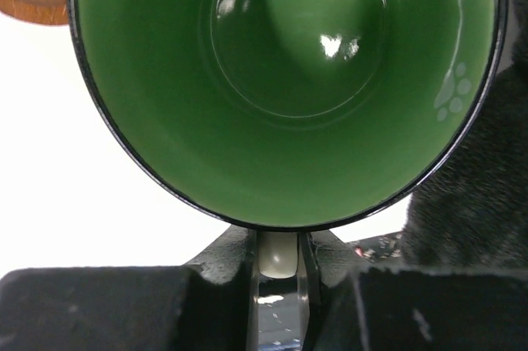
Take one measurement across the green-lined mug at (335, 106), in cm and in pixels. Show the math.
Real span ~ 9.5 cm
Edges: (98, 106), (479, 106)
Span in pixels = 479 - 98 = 381 px
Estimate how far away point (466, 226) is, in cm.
12.7
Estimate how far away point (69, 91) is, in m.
0.206
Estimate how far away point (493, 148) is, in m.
0.114
